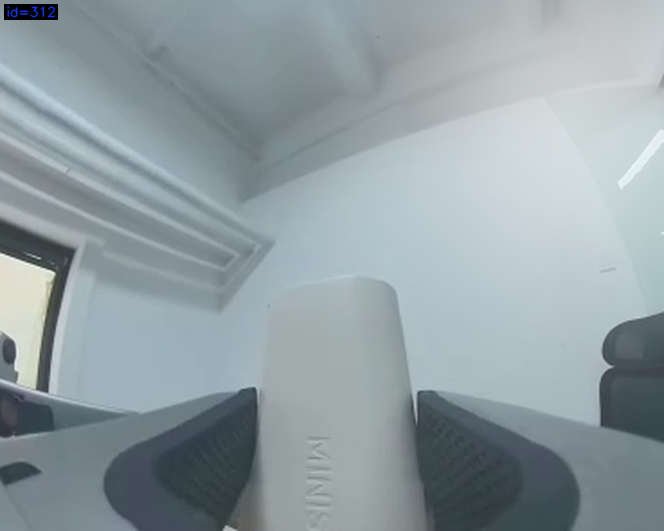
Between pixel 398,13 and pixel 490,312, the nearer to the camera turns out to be pixel 490,312.
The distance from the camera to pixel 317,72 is 2.41 m.
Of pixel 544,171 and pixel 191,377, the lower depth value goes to pixel 544,171.
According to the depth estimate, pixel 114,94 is 1.60 m from the camera.
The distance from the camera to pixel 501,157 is 1.51 m.
